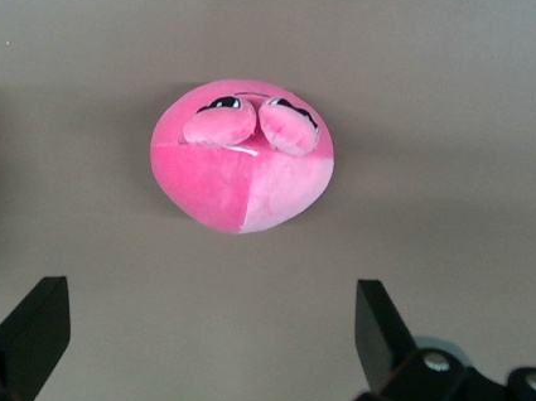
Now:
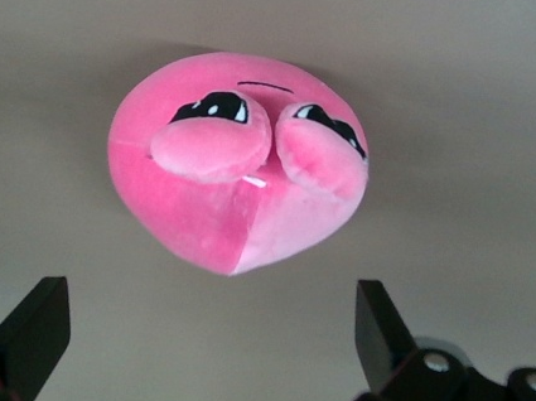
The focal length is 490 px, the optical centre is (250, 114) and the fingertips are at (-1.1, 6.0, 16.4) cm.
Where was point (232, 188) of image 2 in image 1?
[237, 160]
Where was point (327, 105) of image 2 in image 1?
[293, 101]
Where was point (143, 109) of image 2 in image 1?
[173, 120]
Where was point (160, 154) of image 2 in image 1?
[189, 132]
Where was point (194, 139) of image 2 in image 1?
[209, 118]
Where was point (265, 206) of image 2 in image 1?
[259, 168]
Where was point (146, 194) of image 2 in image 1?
[180, 176]
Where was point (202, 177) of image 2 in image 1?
[216, 140]
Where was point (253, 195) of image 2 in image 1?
[250, 162]
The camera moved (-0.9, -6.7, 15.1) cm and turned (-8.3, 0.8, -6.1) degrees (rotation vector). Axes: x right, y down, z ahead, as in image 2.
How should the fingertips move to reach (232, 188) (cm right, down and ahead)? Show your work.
Match in image 1: (237, 160)
Lens distortion: small
Without the rotation = (237, 160) rotated by (8.3, -0.8, 6.1) degrees = (229, 87)
Disparity in y = 87 - 188 = -101 px
Pixels from centre = 87 - 114 = -27 px
Depth = (focal length × move down - pixels from centre × move ahead) / disparity = (490 × (-6.7) - (-27) × 15.1) / (-101) = (-3283 - (-407.7)) / (-101) = -2875.3 / (-101) = 28.5 cm
Right of the camera = (x - centre x) × depth / focal length = (232 - 250) × 28.5 / 490 = -1.0 cm
Down from the camera = (y - centre y) × depth / focal length = (188 - 114) × 28.5 / 490 = 4.3 cm
From the fingertips = (right, down, depth) - fingertips = (-1.0, 4.3, 28.5) - (-1.1, 6.0, 16.4) = (0.1, -1.7, 12.1) cm
Is that point where the fingertips would close? no
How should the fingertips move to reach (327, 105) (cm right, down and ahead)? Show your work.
Match in image 1: (293, 101)
Lens distortion: small
Without the rotation = (293, 101) rotated by (8.3, -0.8, 6.1) degrees = (292, 34)
Disparity in y = 34 - 105 = -71 px
Pixels from centre = 34 - 114 = -80 px
Depth = (focal length × move down - pixels from centre × move ahead) / disparity = (490 × (-6.7) - (-80) × 15.1) / (-71) = (-3283 - (-1208)) / (-71) = -2075 / (-71) = 29.2 cm
Right of the camera = (x - centre x) × depth / focal length = (327 - 250) × 29.2 / 490 = 4.6 cm
Down from the camera = (y - centre y) × depth / focal length = (105 - 114) × 29.2 / 490 = -0.5 cm
From the fingertips = (right, down, depth) - fingertips = (4.6, -0.5, 29.2) - (-1.1, 6.0, 16.4) = (5.7, -6.5, 12.8) cm
Is that point where the fingertips would close? no
